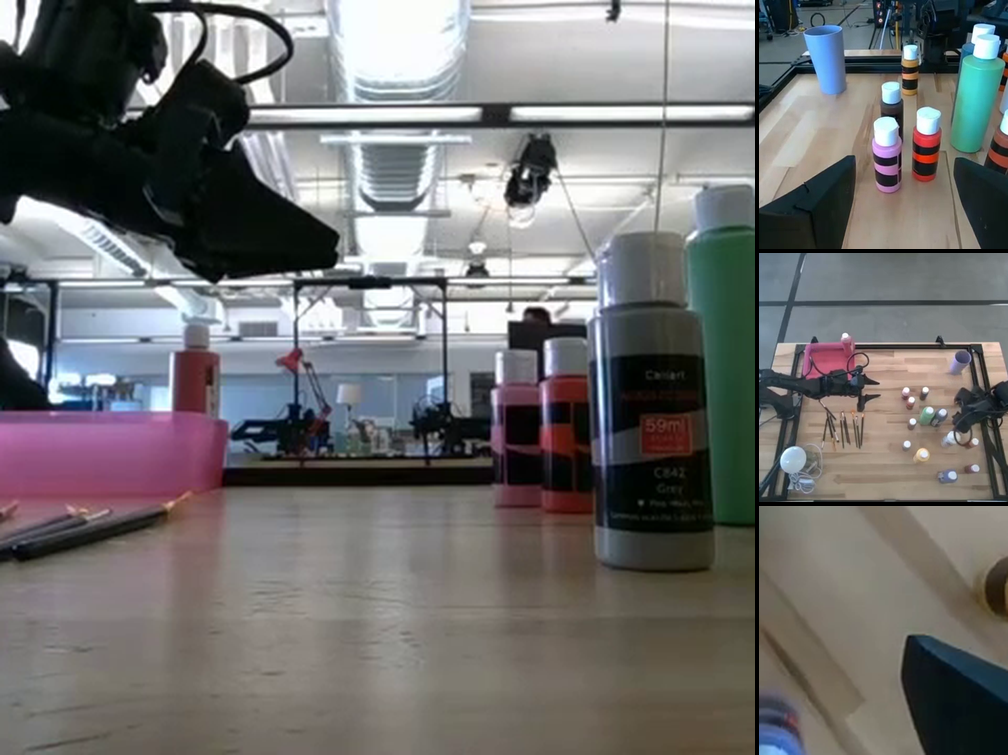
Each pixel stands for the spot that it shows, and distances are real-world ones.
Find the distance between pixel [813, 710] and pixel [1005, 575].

About 10.7 cm

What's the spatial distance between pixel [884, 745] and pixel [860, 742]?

About 1.1 cm

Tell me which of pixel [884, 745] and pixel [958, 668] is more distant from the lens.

Pixel [884, 745]

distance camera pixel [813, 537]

About 26.7 cm

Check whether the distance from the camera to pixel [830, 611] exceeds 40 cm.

No

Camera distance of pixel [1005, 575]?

About 24.7 cm

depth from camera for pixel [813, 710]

About 27.4 cm

